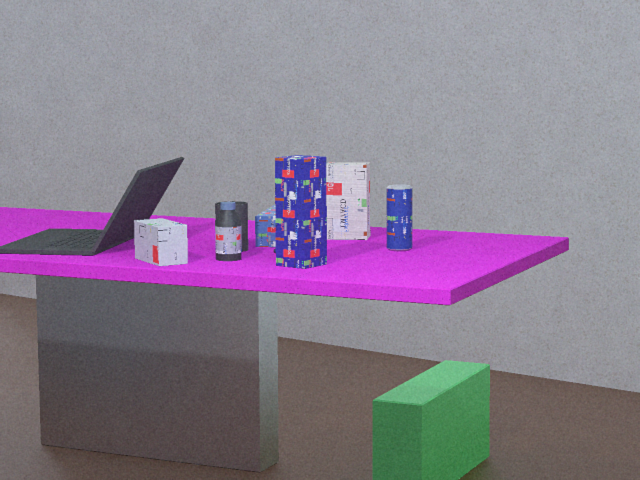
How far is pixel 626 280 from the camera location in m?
6.039

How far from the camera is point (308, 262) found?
10.256 ft

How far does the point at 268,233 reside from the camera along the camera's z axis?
3412mm

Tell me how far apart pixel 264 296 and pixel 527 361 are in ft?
5.612

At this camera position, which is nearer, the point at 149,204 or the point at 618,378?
the point at 149,204

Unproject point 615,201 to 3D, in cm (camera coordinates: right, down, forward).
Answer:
(109.8, -14.3, 603.1)

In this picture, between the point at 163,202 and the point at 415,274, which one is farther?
the point at 163,202

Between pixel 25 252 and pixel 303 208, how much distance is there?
62.4cm

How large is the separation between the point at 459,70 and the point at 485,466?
1907mm

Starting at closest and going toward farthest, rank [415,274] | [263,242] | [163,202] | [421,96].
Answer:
[415,274] < [263,242] < [421,96] < [163,202]

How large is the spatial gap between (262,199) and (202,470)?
7.401 feet

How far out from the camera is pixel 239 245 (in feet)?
10.605

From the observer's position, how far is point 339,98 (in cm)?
679.4

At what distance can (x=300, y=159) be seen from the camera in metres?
3.094

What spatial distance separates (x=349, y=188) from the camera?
3.502m

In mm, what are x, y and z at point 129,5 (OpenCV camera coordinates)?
(-881, -1085, 7507)

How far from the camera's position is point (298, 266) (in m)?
3.127

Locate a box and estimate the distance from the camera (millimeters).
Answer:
[161, 242], 3161 millimeters
